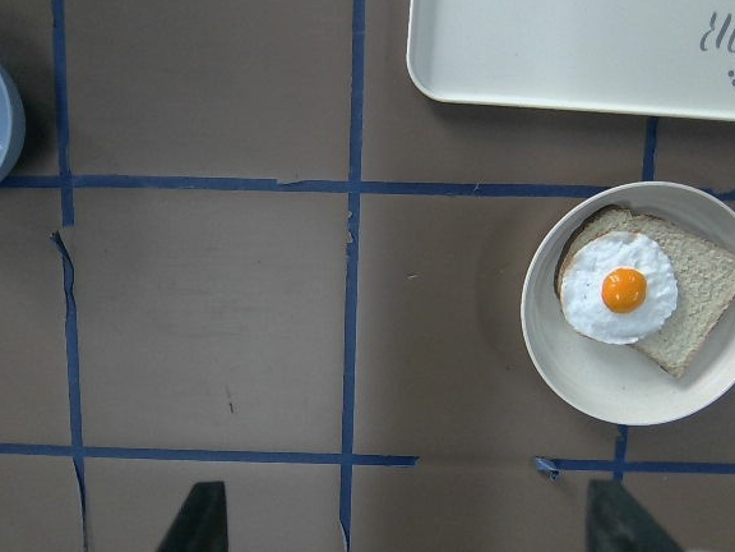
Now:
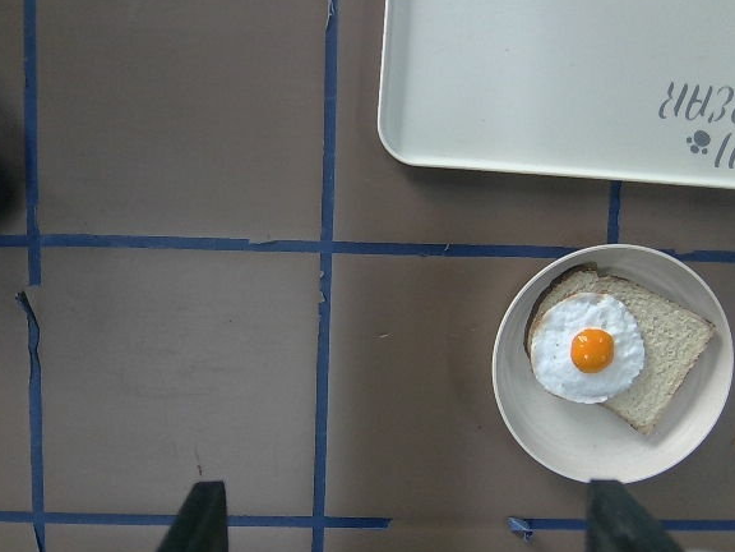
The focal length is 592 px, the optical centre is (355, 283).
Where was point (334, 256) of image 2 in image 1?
[363, 196]
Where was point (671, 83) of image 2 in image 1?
[714, 13]
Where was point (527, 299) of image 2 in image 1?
[558, 239]
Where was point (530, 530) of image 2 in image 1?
[556, 470]
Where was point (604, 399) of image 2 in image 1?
[634, 340]
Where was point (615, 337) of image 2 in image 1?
[648, 277]
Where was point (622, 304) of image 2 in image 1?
[655, 244]
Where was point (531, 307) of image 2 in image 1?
[562, 247]
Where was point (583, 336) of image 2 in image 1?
[615, 276]
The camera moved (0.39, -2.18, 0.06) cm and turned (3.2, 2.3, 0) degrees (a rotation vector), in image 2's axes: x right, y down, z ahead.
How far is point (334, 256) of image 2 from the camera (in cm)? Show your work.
In image 1: (363, 196)
Lens distortion: small
With the camera's turn undone = (363, 196) rotated by (-3.2, -2.3, 0) degrees = (339, 230)
Disparity in y = 230 - 256 = -26 px
Pixels from centre = 230 - 283 = -53 px
Depth = (focal length * move down - pixels from centre * move ahead) / disparity = (592 * (-2.18) - (-53) * 0.06) / (-26) = (-1290.56 - (-3.18)) / (-26) = -1287.38 / (-26) = 49.5 cm
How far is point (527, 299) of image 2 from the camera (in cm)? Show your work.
In image 1: (558, 239)
Lens distortion: small
With the camera's turn undone = (558, 239) rotated by (-3.2, -2.3, 0) degrees = (531, 272)
Disparity in y = 272 - 299 = -27 px
Pixels from centre = 272 - 283 = -11 px
Depth = (focal length * move down - pixels from centre * move ahead) / disparity = (592 * (-2.18) - (-11) * 0.06) / (-27) = (-1290.56 - (-0.66)) / (-27) = -1289.9 / (-27) = 47.8 cm
